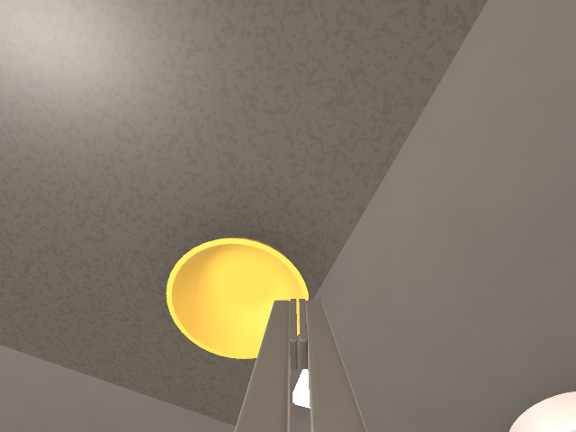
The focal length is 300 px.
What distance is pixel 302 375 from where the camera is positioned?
0.209 m

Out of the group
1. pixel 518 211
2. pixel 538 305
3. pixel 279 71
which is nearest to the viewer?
pixel 279 71

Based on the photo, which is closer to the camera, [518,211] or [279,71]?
[279,71]

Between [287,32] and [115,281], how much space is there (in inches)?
7.06

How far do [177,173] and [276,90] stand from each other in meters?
0.071

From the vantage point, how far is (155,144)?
6.44 inches

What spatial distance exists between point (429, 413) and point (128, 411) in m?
0.235

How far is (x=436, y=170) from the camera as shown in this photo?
0.164 m

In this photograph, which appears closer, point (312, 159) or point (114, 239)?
point (312, 159)

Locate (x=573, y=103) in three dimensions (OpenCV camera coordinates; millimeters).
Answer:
(143, -56, 150)

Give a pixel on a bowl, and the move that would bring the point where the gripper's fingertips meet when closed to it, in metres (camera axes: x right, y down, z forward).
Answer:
(230, 294), offset (-0.040, 0.014, 0.079)

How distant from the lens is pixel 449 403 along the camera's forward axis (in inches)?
8.79

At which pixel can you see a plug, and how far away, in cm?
(301,397), 21.2 cm

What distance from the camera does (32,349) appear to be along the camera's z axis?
0.716ft

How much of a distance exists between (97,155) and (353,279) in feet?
0.546

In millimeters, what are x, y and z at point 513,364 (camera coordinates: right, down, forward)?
(157, 103, 208)

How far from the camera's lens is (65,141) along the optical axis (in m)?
0.165

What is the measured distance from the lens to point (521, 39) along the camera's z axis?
0.141m

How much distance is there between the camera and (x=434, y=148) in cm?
16.0
